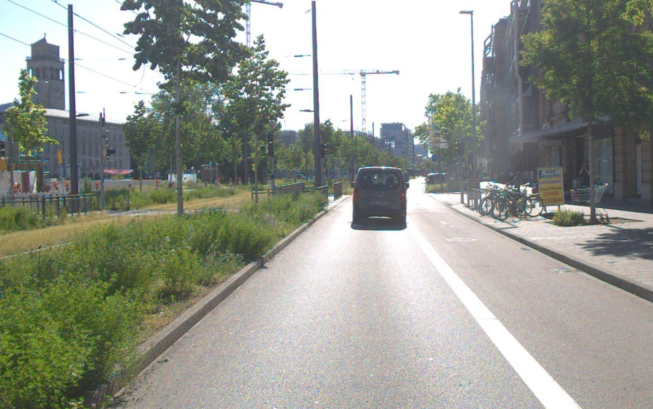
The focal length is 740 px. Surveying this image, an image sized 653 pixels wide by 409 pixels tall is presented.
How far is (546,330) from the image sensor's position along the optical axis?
7.58m

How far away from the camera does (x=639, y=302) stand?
9287mm

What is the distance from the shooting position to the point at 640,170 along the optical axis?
3026 centimetres

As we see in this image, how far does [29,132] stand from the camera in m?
49.9

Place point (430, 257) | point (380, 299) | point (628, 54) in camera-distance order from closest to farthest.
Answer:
point (380, 299)
point (430, 257)
point (628, 54)

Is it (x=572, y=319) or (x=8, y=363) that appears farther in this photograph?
(x=572, y=319)

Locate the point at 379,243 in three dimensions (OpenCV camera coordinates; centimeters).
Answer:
(124, 85, 1723)

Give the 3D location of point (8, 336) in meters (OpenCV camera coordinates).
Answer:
(-1.79, 0.71, 4.35)

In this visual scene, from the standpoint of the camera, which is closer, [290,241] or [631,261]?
[631,261]

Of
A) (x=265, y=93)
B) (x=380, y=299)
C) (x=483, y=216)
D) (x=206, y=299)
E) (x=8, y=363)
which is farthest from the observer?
(x=483, y=216)

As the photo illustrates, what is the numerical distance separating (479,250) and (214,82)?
629 centimetres

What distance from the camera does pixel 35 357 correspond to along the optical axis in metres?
4.05

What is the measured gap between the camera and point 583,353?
6.79 metres

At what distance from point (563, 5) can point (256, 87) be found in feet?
31.7

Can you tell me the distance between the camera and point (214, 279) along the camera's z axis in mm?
10420

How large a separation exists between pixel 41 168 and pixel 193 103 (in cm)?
4776

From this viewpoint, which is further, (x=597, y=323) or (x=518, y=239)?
(x=518, y=239)

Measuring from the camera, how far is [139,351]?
5.66 m

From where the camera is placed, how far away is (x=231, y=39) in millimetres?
13307

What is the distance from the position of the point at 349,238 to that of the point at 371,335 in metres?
11.2

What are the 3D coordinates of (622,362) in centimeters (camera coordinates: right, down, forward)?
(253, 129, 625)

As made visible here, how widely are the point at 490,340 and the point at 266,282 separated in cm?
449

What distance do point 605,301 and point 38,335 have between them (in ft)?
23.5
